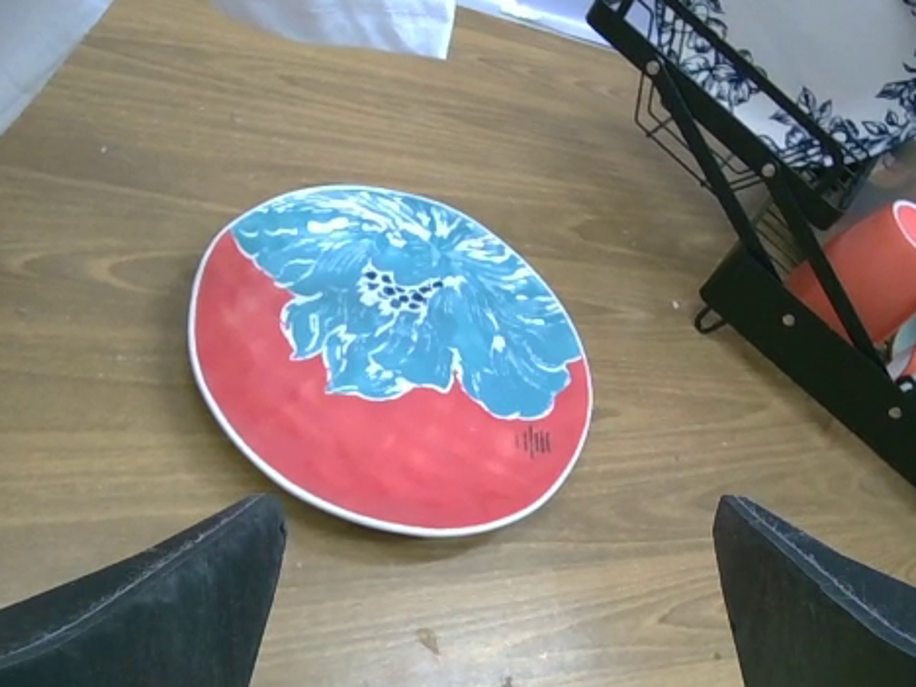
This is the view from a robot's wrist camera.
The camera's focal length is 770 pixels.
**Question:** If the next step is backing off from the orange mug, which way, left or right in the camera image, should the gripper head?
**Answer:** left

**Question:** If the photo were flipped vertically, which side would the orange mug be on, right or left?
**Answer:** right

